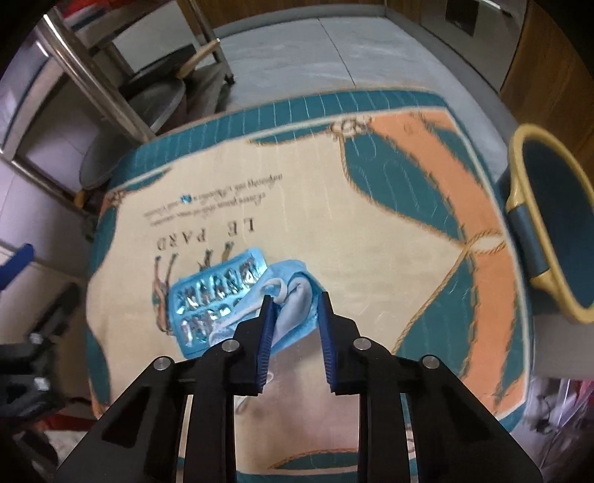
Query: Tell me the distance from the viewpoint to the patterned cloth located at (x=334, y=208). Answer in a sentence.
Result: From where the picture was taken, the patterned cloth located at (x=334, y=208) is about 18.8 centimeters away.
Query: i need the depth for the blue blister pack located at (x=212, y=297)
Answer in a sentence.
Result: The z-distance from the camera to the blue blister pack located at (x=212, y=297) is 17.1 centimeters.
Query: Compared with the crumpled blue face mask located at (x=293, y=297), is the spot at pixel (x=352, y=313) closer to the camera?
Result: No
